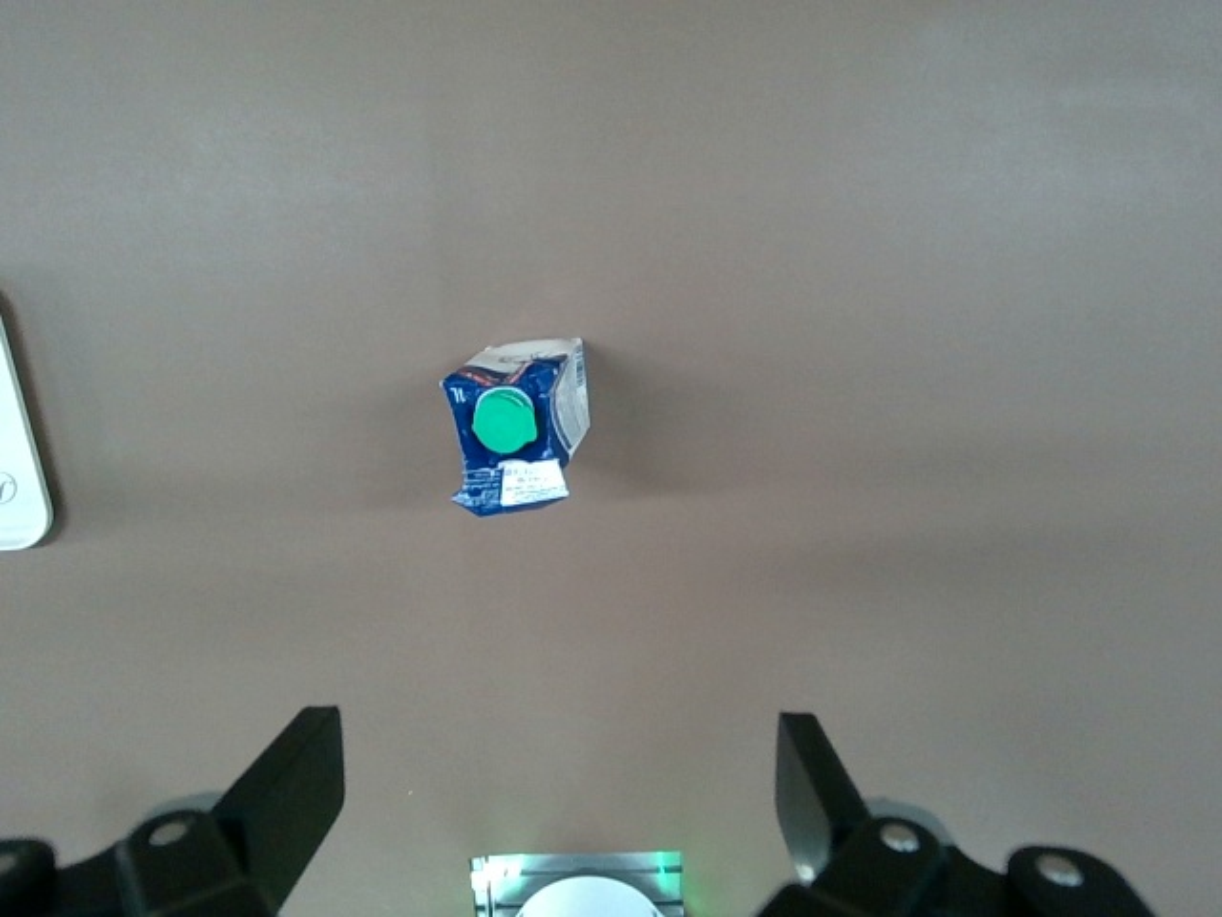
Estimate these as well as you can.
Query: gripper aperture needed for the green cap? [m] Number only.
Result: 0.032
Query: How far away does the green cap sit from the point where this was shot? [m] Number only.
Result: 0.380
